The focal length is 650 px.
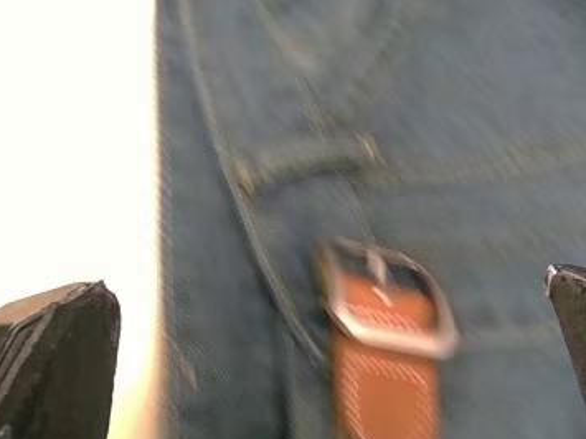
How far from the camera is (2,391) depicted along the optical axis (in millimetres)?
65

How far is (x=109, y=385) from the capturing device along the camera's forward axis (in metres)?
0.095

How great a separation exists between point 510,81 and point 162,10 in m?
0.155

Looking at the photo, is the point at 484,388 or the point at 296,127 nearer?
the point at 484,388

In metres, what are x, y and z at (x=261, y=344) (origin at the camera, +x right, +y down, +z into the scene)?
(-0.010, 0.039, 0.202)

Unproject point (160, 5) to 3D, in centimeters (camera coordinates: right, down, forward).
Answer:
(-5.9, -9.6, 29.2)

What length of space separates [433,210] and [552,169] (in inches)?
2.13

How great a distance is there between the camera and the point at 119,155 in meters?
0.263

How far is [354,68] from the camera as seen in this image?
27.4 cm

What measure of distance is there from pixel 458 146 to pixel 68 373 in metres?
0.209

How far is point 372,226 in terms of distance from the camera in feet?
0.764

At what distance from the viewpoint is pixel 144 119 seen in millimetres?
273

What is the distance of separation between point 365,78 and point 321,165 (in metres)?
0.051

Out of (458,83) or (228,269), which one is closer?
(228,269)

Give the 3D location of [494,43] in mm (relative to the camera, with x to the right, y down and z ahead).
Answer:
(89, -78, 287)

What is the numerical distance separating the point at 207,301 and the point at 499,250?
105 mm

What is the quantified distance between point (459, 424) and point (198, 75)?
0.167 metres

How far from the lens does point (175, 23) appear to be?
11.16 inches

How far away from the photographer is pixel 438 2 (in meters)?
0.298

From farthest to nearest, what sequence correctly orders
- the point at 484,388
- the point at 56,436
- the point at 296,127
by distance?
the point at 296,127
the point at 484,388
the point at 56,436

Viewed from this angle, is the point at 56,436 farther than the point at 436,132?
No

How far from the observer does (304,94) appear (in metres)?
0.264

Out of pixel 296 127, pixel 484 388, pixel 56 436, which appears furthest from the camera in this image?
pixel 296 127
